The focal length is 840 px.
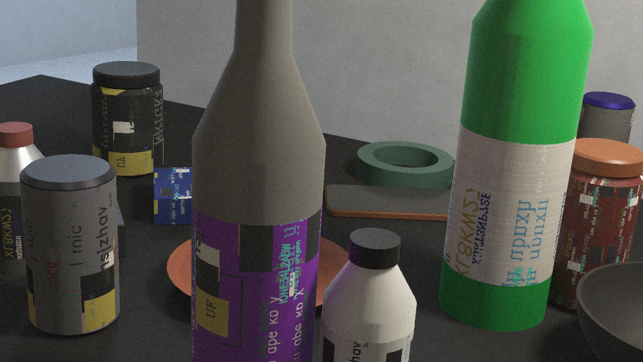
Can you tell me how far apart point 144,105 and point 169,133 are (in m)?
0.18

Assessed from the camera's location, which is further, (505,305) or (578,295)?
(505,305)

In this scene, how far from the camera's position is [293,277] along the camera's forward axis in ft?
1.56

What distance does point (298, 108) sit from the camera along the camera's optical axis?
1.486 feet

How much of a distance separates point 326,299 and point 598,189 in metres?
0.27

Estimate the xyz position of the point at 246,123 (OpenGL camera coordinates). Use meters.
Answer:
(-0.040, 0.031, -0.443)

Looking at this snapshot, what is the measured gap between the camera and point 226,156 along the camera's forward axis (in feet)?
1.46

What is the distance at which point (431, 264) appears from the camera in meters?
0.76

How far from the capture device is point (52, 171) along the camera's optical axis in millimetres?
588

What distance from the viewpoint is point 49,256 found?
0.59 meters

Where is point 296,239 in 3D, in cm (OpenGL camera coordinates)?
(-1.4, -3.3, -46.7)

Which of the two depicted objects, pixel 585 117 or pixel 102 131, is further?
pixel 102 131

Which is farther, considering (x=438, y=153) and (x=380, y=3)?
(x=380, y=3)

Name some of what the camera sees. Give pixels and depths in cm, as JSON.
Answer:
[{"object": "bottle", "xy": [368, 304], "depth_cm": 48.1}, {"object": "phone", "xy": [387, 202], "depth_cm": 87.4}, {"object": "can", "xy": [71, 244], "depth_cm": 58.3}, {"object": "jar", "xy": [596, 213], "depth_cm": 65.6}]

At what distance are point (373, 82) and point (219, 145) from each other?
35.90 inches

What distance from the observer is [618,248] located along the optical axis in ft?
2.19

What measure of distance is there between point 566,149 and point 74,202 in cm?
35.4

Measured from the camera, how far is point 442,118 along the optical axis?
1304 mm
